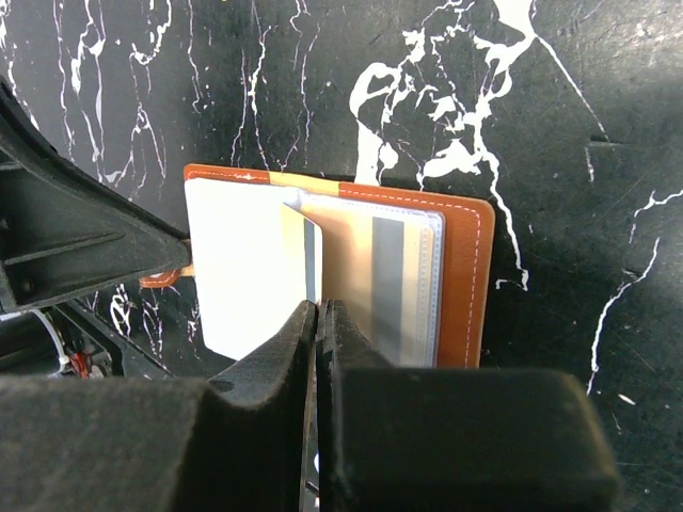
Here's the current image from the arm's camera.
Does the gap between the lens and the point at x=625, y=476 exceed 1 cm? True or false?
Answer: True.
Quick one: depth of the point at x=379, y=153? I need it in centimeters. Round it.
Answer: 15
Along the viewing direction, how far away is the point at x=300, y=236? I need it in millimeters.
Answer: 169
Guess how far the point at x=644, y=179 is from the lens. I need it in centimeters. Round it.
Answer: 11
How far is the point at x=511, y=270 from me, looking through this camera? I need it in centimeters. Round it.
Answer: 13
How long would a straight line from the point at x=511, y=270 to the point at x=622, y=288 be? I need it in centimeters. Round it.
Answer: 3
